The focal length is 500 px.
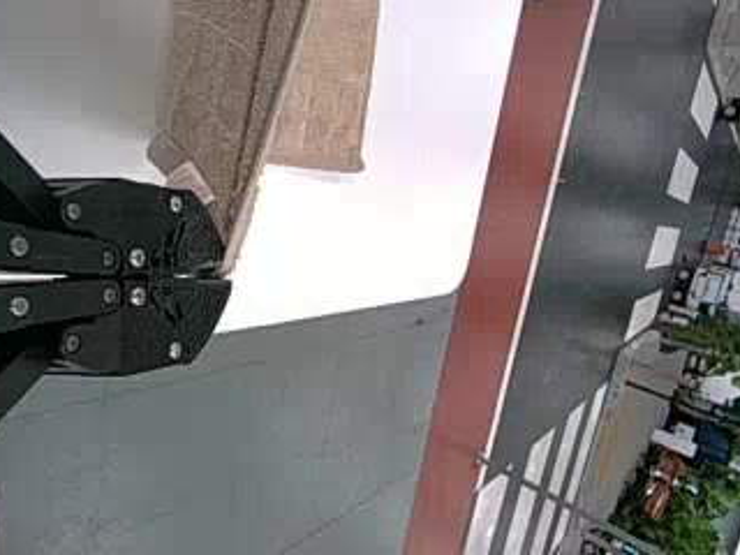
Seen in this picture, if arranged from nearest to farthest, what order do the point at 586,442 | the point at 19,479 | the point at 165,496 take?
the point at 19,479 → the point at 165,496 → the point at 586,442

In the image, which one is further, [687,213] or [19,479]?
[687,213]

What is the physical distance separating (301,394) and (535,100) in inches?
72.53

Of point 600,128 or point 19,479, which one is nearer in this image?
point 19,479

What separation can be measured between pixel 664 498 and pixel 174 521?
11.382 m

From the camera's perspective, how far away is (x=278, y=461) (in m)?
1.730

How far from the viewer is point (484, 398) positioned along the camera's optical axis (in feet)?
10.007

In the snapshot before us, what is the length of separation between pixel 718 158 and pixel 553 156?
7.566 metres

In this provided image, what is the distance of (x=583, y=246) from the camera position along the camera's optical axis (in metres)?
3.814

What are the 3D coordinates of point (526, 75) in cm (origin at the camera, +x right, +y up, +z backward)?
(74.3, 96.2, -234.1)

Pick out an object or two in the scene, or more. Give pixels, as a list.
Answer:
- tan towel (232, 102)

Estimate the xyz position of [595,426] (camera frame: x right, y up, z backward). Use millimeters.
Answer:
(2836, -1877, -6165)

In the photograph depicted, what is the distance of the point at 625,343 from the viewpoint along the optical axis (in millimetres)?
6350

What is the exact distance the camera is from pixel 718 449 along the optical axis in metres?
11.032

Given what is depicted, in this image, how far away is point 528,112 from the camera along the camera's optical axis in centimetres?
246.4

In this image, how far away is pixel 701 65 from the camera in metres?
5.546

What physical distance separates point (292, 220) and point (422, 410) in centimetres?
215.5

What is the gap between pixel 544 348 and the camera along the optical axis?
12.230 feet
